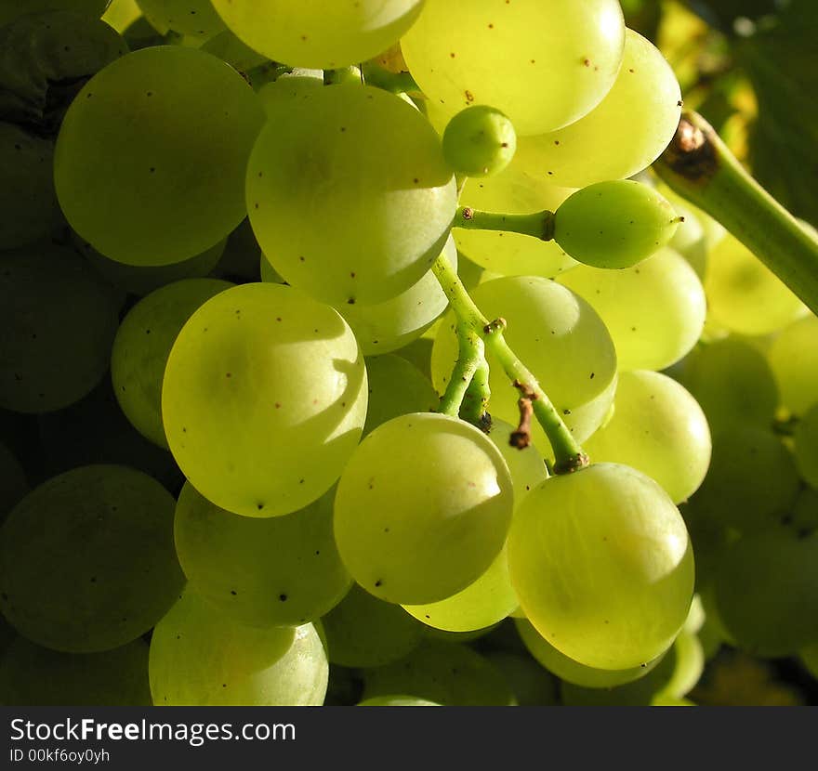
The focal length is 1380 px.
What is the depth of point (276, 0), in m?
0.10
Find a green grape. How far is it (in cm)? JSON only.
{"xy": [264, 398], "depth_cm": 10.4}
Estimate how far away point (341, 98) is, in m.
0.10
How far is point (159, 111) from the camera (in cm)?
11.1
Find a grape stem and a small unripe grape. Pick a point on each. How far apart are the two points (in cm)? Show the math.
Grape stem: pixel (509, 362), depth ≈ 10.9 cm
Small unripe grape: pixel (614, 224), depth ≈ 10.9 cm
Gap in the image plane ≈ 1.4 cm
Depth gap = 10.9 - 10.9 = 0.0 cm
Total distance = sqrt(gap in the image plane^2 + depth gap^2) = sqrt(1.4^2 + 0.0^2) = 1.4 cm
